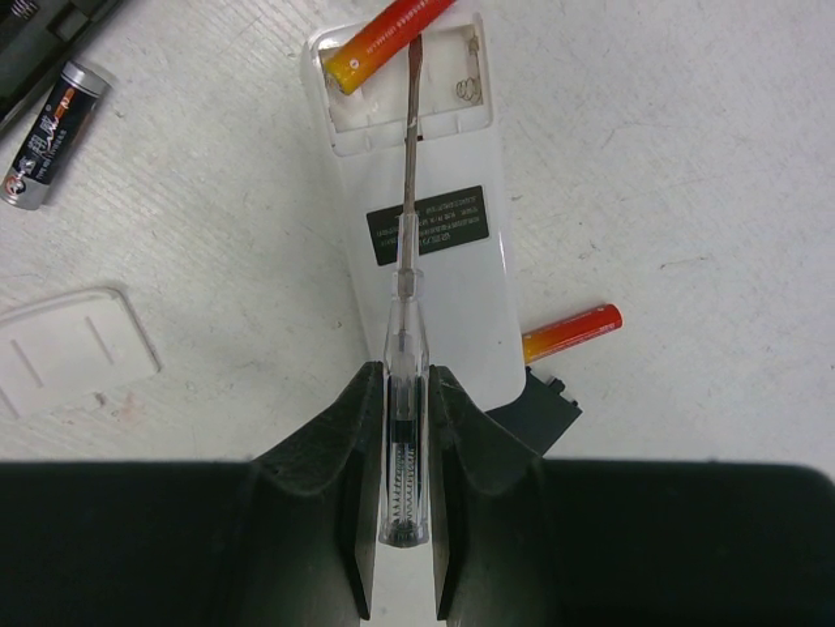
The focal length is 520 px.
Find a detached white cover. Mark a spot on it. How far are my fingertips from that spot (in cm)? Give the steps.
Where the fingertips would meet: at (404, 376), depth ≈ 14.9 cm
Detached white cover: at (73, 350), depth ≈ 16.4 cm
Forward = object depth - fingertip depth = 16.4 - 14.9 = 1.5 cm
Right of the fingertips ≈ -10.7 cm
Down from the fingertips ≈ -0.6 cm
Straight-line distance = sqrt(forward^2 + right^2 + down^2) = sqrt(1.5^2 + (-10.7)^2 + (-0.6)^2) = 10.8 cm
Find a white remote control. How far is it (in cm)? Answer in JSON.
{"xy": [437, 282], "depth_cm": 16.5}
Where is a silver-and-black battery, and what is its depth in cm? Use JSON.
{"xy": [50, 135], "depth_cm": 13.7}
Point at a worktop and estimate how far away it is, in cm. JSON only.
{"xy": [680, 157], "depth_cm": 18.8}
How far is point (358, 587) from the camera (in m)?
0.071
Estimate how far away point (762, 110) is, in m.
0.189
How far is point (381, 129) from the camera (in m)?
0.150
